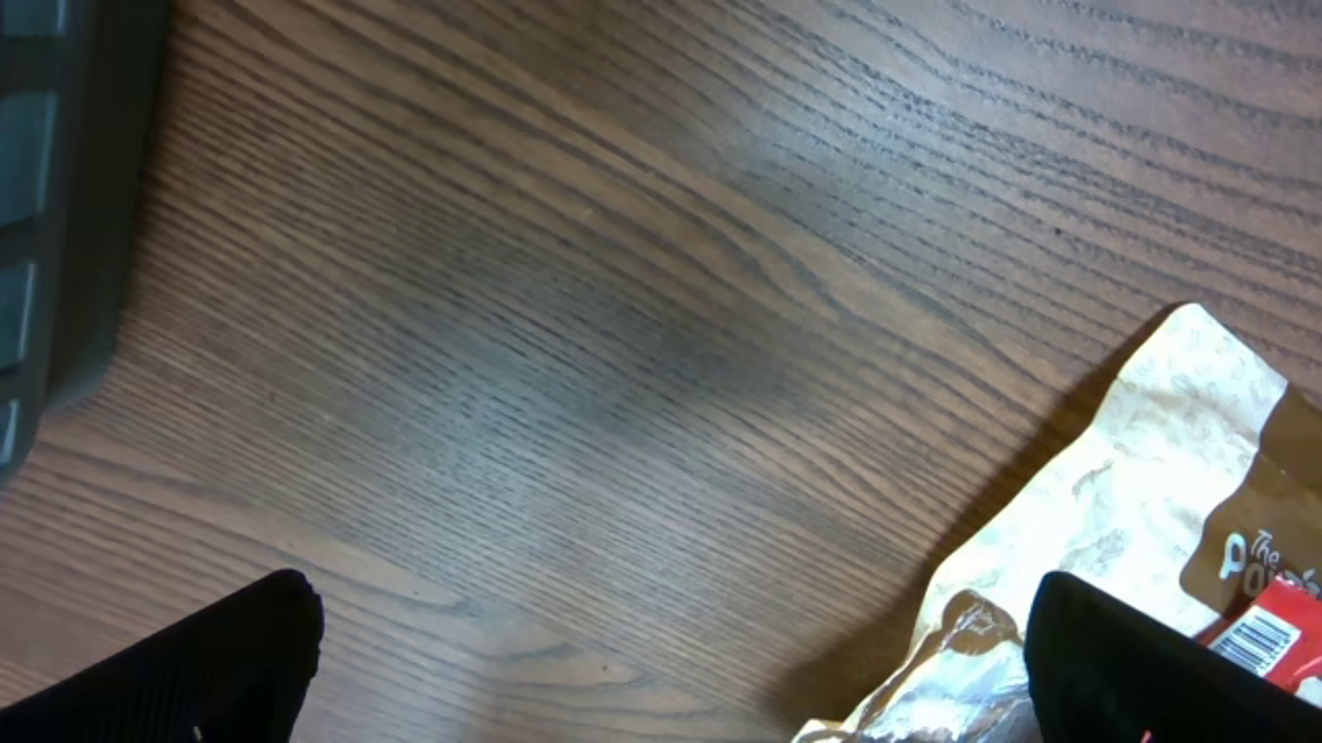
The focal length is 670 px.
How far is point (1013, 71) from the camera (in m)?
0.161
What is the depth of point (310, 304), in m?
0.191
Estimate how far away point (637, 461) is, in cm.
20.7
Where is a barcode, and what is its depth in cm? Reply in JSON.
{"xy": [1254, 642], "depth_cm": 18.1}
